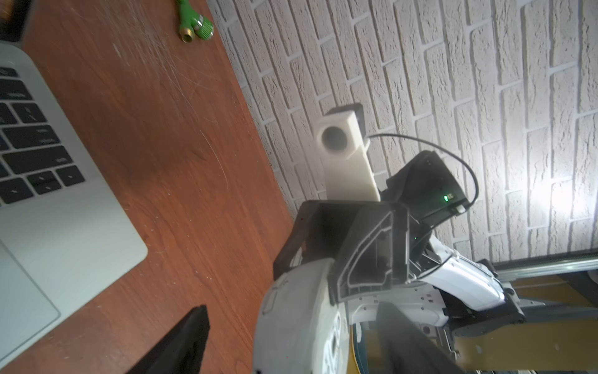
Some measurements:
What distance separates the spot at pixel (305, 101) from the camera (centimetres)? Close to 60.9 centimetres.
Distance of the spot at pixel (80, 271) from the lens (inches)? Roughly 7.5 inches from the viewpoint.
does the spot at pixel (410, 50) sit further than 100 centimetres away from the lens no
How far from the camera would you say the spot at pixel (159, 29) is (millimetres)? I'd say 371 millimetres.
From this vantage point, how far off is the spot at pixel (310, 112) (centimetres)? Roughly 61.6 centimetres from the viewpoint.
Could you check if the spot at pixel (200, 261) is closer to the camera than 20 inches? yes
